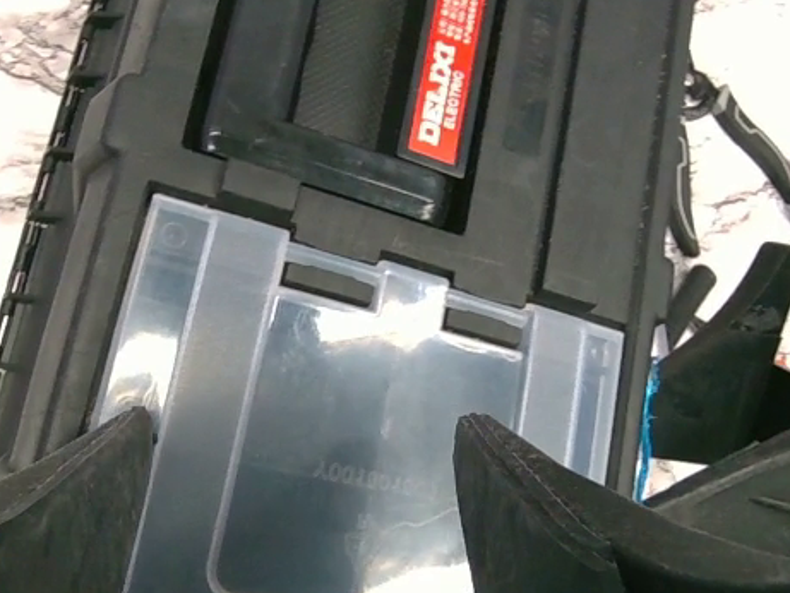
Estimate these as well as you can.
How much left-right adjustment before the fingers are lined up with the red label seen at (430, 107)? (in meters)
0.034 meters to the right.
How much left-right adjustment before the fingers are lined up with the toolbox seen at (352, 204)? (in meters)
0.011 meters to the right.
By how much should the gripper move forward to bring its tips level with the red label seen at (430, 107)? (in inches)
That'd be 3.8 inches.
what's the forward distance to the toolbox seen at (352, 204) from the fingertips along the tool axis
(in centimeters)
6.5 centimeters along the approach axis.
